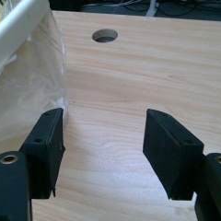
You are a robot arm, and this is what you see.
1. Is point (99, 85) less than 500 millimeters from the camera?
Yes
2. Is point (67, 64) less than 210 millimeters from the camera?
No
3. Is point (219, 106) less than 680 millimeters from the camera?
Yes
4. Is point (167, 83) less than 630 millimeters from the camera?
Yes
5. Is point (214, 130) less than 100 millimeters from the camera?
No
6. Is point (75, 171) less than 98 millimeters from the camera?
No
